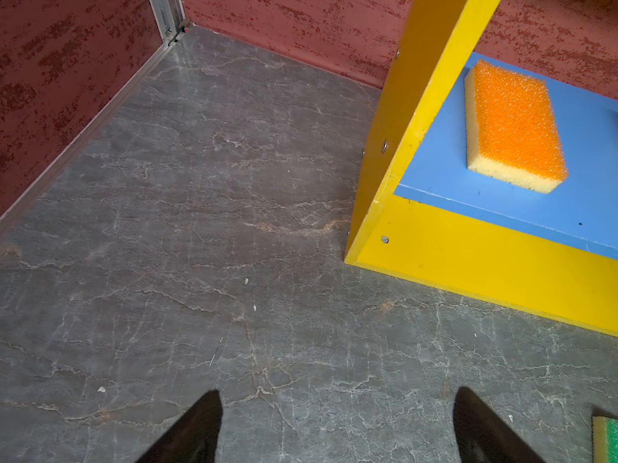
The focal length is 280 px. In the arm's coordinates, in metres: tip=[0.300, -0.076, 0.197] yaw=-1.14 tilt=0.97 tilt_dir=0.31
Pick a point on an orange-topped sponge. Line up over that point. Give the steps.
Orange-topped sponge: pixel (515, 152)
Spot straight below the gripper: (297, 406)
Gap right in the image ≈ 0.143 m
Gap up in the image ≈ 0.158 m
Image right, in the arm's axes = (cos(yaw), sin(yaw)) = (cos(-1.14), sin(-1.14)) = (0.418, -0.909)
Image up, in the arm's axes = (-sin(yaw), cos(yaw)) = (0.909, 0.418)
Move = gap right × image right + gap up × image up = 0.143 × (0.418, -0.909) + 0.158 × (0.909, 0.418) = (0.203, -0.064) m
Goal = tip + move = (0.300, -0.076) + (0.203, -0.064) = (0.503, -0.140) m
Length of the move = √(0.203² + (-0.064)²) = 0.213 m
Lined up before moving (within 0.02 m)? 0.213 ≥ 0.02, so no
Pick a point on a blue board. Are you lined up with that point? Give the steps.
Blue board: pixel (592, 215)
Spot straight below the gripper: (297, 406)
Gap right in the image ≈ 0.221 m
Gap up in the image ≈ 0.127 m
Image right, in the arm's axes = (cos(yaw), sin(yaw)) = (cos(-1.14), sin(-1.14)) = (0.418, -0.909)
Image up, in the arm's axes = (-sin(yaw), cos(yaw)) = (0.909, 0.418)
Move = gap right × image right + gap up × image up = 0.221 × (0.418, -0.909) + 0.127 × (0.909, 0.418) = (0.208, -0.148) m
Goal = tip + move = (0.300, -0.076) + (0.208, -0.148) = (0.508, -0.224) m
Length of the move = √(0.208² + (-0.148)²) = 0.255 m
Lined up (within 0.02 m)? 0.255 ≥ 0.02, so no
